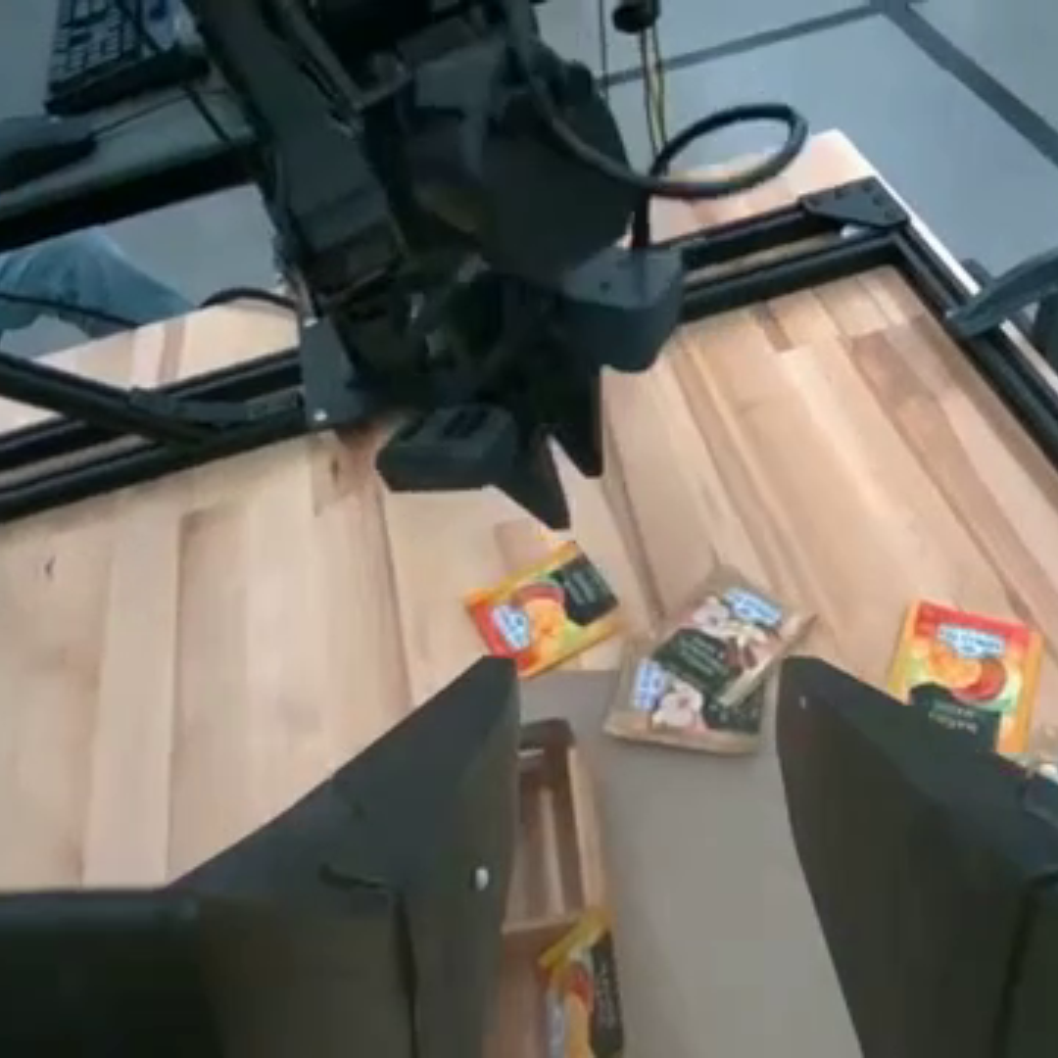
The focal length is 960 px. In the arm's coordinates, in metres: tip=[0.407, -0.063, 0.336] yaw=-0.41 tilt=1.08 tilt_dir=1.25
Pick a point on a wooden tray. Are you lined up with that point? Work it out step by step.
Wooden tray: at (559, 833)
Going straight down, the gripper lands: below the image
Gap right in the image ≈ -0.071 m
Gap up in the image ≈ 0.129 m
Image right, in the arm's axes = (cos(yaw), sin(yaw)) = (cos(-0.41), sin(-0.41)) = (0.917, -0.399)
Image up, in the arm's axes = (-sin(yaw), cos(yaw)) = (0.399, 0.917)
Move = gap right × image right + gap up × image up = -0.071 × (0.917, -0.399) + 0.129 × (0.399, 0.917) = (-0.014, 0.147) m
Target = tip + move = (0.407, -0.063) + (-0.014, 0.147) = (0.393, 0.084) m
Distance to move = √((-0.014)² + 0.147²) = 0.148 m
Lined up (within 0.02 m)? 0.148 ≥ 0.02, so no
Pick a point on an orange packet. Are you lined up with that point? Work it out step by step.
Orange packet: at (965, 671)
Going straight down, the gripper lands: below the image
Gap right in the image ≈ 0.132 m
Gap up in the image ≈ 0.200 m
Image right, in the arm's axes = (cos(yaw), sin(yaw)) = (cos(-0.41), sin(-0.41)) = (0.917, -0.399)
Image up, in the arm's axes = (-sin(yaw), cos(yaw)) = (0.399, 0.917)
Move = gap right × image right + gap up × image up = 0.132 × (0.917, -0.399) + 0.200 × (0.399, 0.917) = (0.201, 0.131) m
Target = tip + move = (0.407, -0.063) + (0.201, 0.131) = (0.608, 0.068) m
Distance to move = √(0.201² + 0.131²) = 0.240 m
Lined up (within 0.02 m)? 0.240 ≥ 0.02, so no
